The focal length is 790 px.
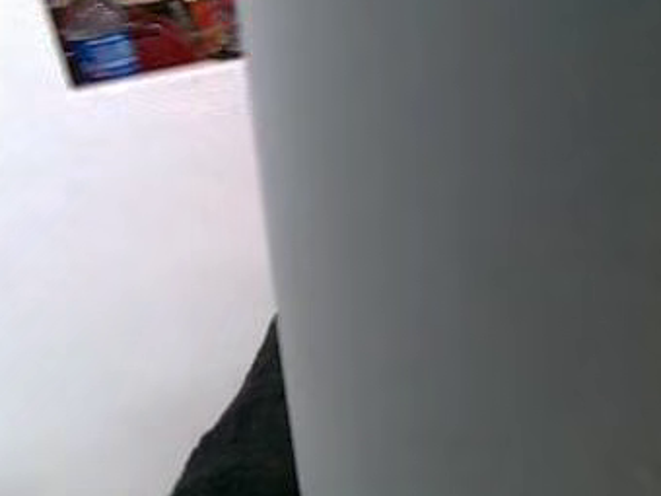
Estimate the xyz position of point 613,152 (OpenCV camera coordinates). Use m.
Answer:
(0.017, -0.006, 0.046)

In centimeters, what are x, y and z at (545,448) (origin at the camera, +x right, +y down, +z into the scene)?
(1.6, 1.5, 5.5)

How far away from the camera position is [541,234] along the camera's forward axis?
0.049m

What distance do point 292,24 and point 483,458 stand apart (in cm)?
3.4

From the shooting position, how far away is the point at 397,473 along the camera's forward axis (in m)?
0.062

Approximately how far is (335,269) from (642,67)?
0.089 ft

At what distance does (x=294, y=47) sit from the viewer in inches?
2.20

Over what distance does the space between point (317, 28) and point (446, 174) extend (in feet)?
0.043

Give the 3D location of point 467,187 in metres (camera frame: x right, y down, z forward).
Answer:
(0.009, -0.004, 0.050)

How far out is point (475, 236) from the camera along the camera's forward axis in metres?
0.051

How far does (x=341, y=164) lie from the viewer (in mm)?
56

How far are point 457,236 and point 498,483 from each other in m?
0.020

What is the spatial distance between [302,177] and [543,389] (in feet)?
0.078

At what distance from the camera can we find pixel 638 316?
0.049m

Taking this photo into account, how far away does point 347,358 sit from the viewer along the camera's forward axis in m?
0.062

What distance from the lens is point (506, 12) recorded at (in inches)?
1.79

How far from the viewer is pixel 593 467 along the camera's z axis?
0.179 feet
